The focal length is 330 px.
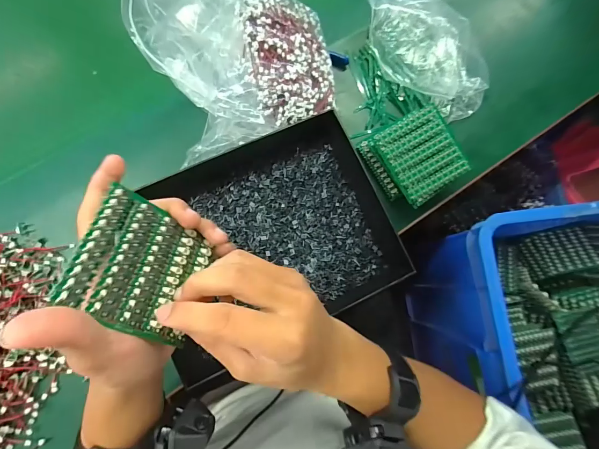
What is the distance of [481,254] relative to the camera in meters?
0.464

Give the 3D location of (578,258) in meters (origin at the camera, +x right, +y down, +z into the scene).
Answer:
(0.502, 0.061, 0.591)

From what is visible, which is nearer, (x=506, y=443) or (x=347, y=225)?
(x=506, y=443)

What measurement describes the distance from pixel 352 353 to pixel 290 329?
0.088 meters

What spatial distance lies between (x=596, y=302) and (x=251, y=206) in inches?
24.31

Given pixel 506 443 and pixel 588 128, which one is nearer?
pixel 506 443

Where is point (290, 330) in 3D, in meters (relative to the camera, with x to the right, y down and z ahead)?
(-0.005, 0.058, 0.181)

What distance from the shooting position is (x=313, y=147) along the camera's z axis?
36.9 cm

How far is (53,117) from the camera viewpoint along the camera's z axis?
56.8 centimetres

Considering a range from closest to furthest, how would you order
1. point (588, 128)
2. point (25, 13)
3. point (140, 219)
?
point (140, 219), point (25, 13), point (588, 128)

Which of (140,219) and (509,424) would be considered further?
(509,424)

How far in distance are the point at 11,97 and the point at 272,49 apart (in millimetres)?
484

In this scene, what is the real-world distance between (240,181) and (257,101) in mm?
84

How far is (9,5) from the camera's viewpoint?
46.6 centimetres

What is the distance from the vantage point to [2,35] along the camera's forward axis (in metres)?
0.481

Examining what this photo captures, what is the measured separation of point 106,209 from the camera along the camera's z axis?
7.90 inches

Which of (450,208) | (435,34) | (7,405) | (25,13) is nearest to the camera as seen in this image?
(7,405)

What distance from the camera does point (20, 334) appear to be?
14.7 cm

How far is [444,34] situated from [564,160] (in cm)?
103.9

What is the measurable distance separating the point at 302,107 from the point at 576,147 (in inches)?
45.62

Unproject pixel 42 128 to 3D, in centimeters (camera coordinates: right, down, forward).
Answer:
(-44.6, -16.6, 57.1)

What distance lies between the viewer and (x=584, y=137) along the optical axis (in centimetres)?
102.9

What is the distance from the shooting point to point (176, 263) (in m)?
0.232
